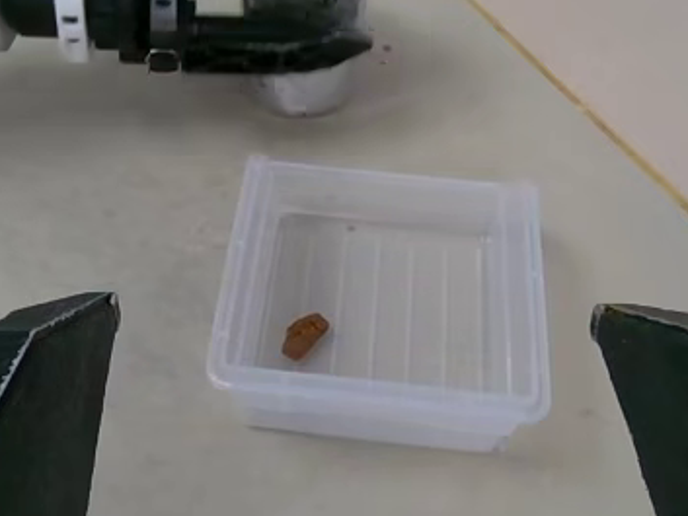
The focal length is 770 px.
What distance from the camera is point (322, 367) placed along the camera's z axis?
279 mm

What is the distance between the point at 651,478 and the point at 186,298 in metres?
0.221

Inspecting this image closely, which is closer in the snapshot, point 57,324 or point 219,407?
point 57,324

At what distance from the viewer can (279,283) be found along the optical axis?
0.972ft

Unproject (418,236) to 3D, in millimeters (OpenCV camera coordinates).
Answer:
(30, -8, 314)

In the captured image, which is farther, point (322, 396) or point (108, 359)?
point (322, 396)

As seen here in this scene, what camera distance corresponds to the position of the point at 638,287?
12.01 inches

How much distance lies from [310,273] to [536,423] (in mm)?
99

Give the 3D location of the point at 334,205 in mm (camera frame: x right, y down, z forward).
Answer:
(-4, -21, 312)

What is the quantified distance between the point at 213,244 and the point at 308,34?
95 mm

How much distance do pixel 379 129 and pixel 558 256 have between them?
0.309 feet

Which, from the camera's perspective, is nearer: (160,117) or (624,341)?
(624,341)

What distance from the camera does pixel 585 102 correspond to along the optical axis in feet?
1.178

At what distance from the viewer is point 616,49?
381 mm

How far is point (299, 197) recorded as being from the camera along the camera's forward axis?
311 mm

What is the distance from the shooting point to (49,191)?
309 millimetres

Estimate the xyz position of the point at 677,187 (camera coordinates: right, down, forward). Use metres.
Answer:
(0.140, -0.029, 0.333)

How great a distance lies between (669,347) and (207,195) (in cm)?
24.9

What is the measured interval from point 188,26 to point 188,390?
0.139m

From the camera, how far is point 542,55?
37.5 centimetres

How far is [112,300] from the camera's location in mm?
100
